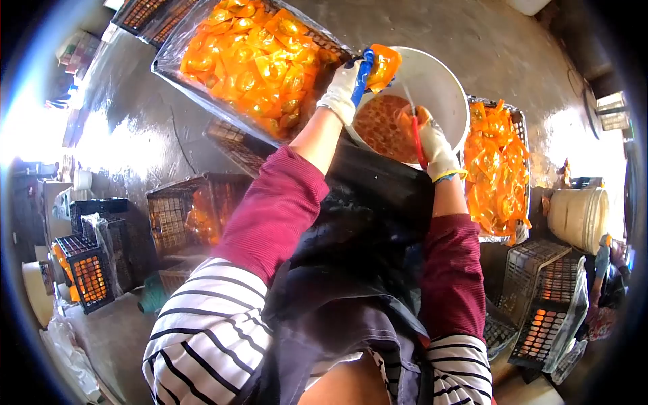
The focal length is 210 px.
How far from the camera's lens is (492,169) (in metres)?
0.447

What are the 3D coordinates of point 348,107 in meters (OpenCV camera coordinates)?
(0.037, -0.142, 0.310)

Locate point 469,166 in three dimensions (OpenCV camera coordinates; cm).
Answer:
(41.5, -8.9, 48.8)

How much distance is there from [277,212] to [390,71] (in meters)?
0.304

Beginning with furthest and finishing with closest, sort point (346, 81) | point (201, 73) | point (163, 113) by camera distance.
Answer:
1. point (163, 113)
2. point (201, 73)
3. point (346, 81)

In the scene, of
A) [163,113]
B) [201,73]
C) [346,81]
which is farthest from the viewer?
[163,113]

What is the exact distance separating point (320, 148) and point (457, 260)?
0.265m

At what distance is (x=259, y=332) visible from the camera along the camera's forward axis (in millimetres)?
142

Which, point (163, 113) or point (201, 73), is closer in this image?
point (201, 73)

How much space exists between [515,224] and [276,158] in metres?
0.735

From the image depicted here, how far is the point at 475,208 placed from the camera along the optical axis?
1.652 ft

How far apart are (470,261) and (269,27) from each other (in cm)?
65.4

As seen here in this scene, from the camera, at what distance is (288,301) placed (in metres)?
0.191

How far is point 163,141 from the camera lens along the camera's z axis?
905 mm

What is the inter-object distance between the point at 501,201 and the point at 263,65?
0.772m

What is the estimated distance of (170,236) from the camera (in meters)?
0.777

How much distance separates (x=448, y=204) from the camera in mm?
285

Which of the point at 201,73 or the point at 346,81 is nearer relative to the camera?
the point at 346,81

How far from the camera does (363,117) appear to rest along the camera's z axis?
0.681 m

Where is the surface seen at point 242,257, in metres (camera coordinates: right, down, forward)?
(-0.083, 0.060, 0.191)

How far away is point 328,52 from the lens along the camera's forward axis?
0.459 m

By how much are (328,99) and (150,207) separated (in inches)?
35.31
